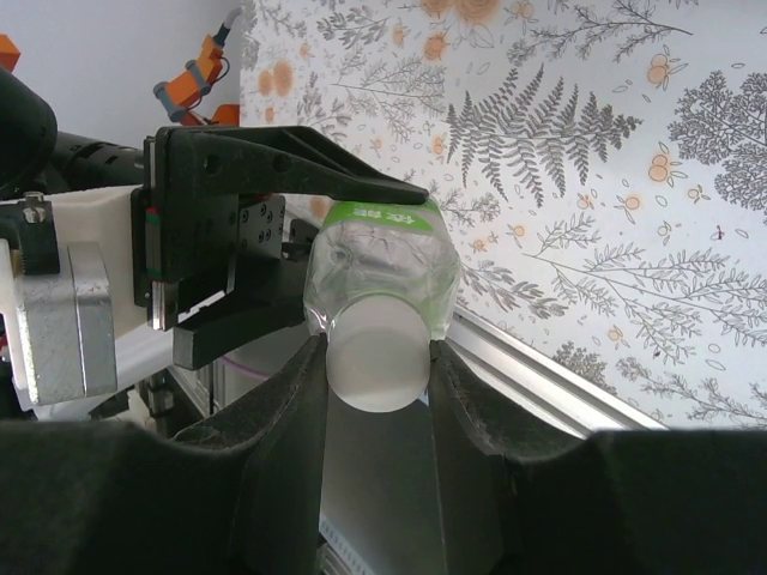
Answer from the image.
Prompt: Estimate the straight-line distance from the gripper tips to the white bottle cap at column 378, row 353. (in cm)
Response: 0.3 centimeters

